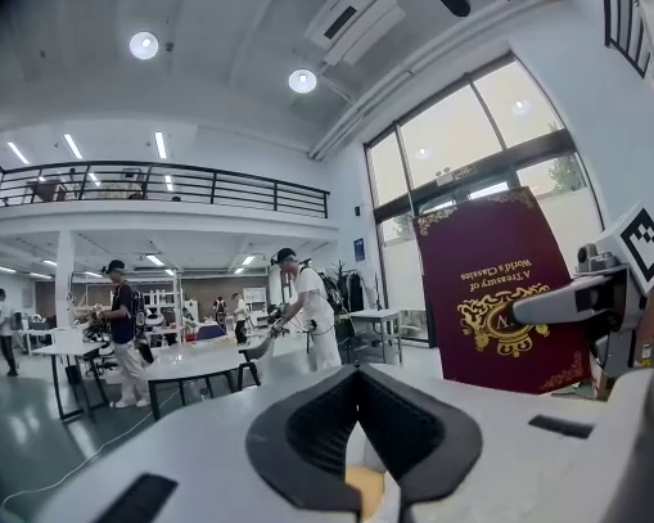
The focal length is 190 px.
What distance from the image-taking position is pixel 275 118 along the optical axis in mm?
4300

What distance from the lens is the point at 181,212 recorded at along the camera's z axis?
287.8 centimetres

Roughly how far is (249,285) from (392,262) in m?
5.632

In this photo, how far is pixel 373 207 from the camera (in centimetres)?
393.4

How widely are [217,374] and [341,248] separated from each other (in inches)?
143.09

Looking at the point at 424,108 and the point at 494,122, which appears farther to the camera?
the point at 424,108

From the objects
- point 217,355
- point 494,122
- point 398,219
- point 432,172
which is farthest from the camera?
point 398,219

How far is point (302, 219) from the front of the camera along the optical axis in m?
4.069

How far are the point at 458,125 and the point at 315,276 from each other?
10.904 ft

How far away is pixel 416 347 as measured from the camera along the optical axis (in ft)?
9.637

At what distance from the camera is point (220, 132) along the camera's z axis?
3743 mm

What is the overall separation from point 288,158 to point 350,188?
1.783m

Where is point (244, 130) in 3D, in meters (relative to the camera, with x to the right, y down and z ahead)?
(-1.947, -3.010, 3.929)

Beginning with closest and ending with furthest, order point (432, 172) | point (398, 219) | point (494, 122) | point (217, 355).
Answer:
point (217, 355) → point (494, 122) → point (432, 172) → point (398, 219)

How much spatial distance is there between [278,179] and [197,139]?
78.80 inches

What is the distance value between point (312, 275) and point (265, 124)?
436.0 cm

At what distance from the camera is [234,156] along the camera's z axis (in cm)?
383.1

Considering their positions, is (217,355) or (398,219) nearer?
(217,355)

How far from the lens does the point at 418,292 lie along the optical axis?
3151 mm

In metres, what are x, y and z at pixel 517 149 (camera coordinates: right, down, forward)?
(2.447, -1.543, 1.662)

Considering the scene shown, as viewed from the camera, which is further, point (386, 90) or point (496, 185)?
point (386, 90)

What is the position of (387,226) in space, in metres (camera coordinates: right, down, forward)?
(1.203, -0.709, 3.751)

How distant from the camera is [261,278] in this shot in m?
7.469
